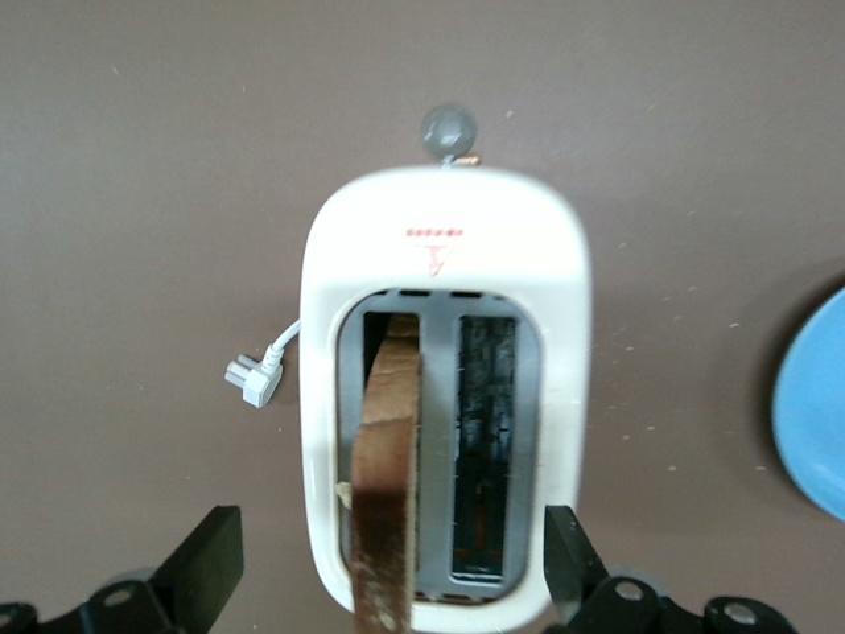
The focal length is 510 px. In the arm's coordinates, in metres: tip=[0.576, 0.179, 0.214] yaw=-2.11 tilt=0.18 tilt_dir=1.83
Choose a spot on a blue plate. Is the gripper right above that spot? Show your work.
Blue plate: at (811, 379)
Going straight down, the gripper lands at: (394, 516)
Offset right in the image ≈ 0.248 m
Offset up in the image ≈ -0.022 m (measured parallel to the ground, though from here the point appears above the landing spot)
Image right, in the arm's axes = (cos(yaw), sin(yaw)) = (cos(-2.11), sin(-2.11)) = (-0.513, -0.858)
Image up, in the arm's axes = (-sin(yaw), cos(yaw)) = (0.858, -0.513)
Move = offset right × image right + offset up × image up = 0.248 × (-0.513, -0.858) + (-0.022) × (0.858, -0.513) = (-0.146, -0.201) m
New position = tip + move = (0.576, 0.179) + (-0.146, -0.201) = (0.430, -0.022) m
Length of the move = √((-0.146)² + (-0.201)²) = 0.248 m
Lined up (within 0.02 m)? 0.248 ≥ 0.02, so no
